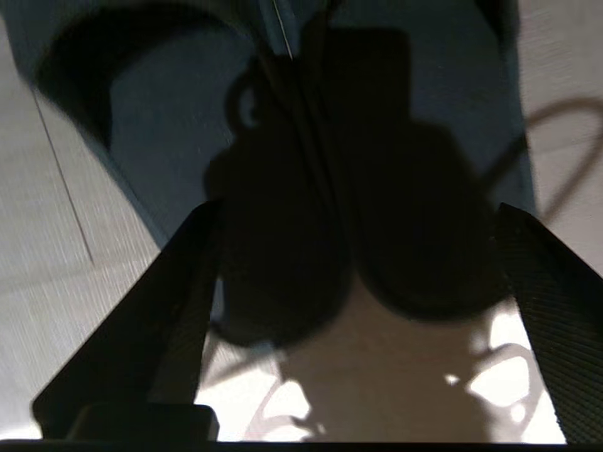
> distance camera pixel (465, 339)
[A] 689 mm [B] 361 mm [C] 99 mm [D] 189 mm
[D]
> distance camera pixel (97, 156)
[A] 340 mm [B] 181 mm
[B]
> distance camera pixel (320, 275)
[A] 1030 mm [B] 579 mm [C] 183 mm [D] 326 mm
[C]
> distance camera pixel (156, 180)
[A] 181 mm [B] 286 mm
[A]
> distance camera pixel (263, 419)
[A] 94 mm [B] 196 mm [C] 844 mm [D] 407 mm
[B]
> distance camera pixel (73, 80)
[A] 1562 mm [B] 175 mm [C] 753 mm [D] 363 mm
[B]
